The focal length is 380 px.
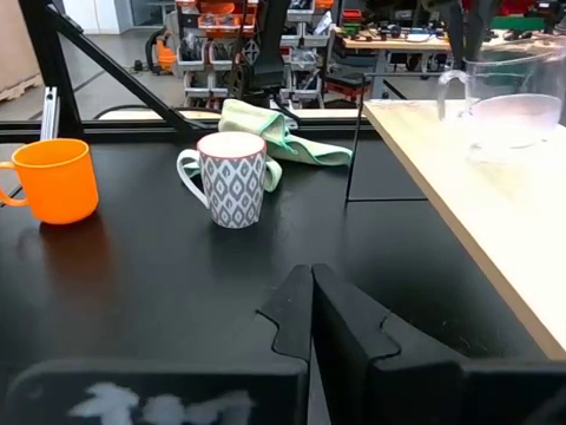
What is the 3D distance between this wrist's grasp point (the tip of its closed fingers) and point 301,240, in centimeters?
37.2

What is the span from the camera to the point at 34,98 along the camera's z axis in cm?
375.7

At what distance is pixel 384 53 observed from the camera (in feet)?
9.457

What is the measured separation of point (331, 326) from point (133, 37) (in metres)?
5.882

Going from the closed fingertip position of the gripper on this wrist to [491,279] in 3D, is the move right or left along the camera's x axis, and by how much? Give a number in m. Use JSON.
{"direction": "right", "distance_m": 0.115}

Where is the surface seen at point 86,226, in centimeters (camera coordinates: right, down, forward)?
(-25.9, 1.8, 49.2)

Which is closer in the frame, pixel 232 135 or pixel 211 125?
pixel 232 135

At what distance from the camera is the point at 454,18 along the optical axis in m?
0.311

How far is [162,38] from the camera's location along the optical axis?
449.7 centimetres

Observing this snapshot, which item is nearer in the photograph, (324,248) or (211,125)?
(324,248)

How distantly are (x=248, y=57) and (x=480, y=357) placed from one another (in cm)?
57.8

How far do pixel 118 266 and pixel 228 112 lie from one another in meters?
0.317

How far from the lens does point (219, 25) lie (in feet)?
7.434

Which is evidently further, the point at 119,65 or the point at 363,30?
the point at 363,30

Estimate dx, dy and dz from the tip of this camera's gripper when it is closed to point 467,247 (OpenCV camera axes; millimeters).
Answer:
(113, 3, 142)

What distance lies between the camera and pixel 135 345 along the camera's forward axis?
1.113ft

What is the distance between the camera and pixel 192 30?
7.664ft

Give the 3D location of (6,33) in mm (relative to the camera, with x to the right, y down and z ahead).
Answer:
(-2672, -1726, 3569)

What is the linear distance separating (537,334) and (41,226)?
1.761ft

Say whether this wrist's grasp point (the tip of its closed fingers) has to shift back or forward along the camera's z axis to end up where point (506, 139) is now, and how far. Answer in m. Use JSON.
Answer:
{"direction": "forward", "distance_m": 0.194}

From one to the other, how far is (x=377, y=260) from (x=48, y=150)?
44.2 cm

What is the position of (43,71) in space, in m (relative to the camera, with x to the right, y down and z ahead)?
(-0.428, -0.251, 0.662)

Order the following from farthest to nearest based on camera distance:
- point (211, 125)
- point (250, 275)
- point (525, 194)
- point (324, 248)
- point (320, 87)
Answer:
1. point (320, 87)
2. point (211, 125)
3. point (324, 248)
4. point (250, 275)
5. point (525, 194)

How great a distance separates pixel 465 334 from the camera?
362 millimetres

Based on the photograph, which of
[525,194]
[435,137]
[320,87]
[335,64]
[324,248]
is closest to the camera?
[525,194]

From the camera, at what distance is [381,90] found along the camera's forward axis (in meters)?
3.263

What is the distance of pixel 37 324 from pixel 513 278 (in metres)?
0.396
